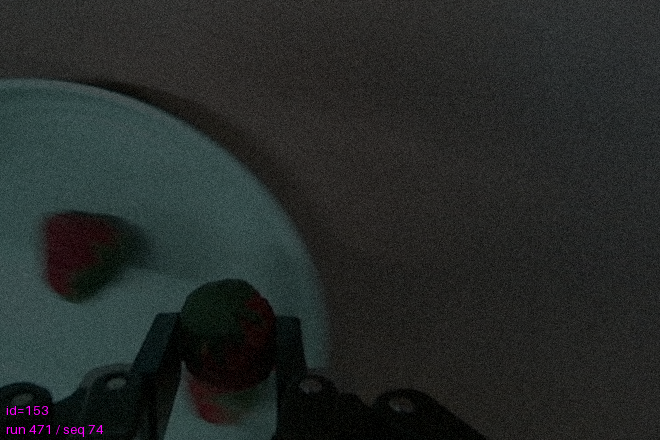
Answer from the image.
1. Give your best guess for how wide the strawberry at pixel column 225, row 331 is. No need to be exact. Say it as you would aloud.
Twenty-seven millimetres.
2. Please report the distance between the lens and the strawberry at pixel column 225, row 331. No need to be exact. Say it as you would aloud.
One hundred forty millimetres.
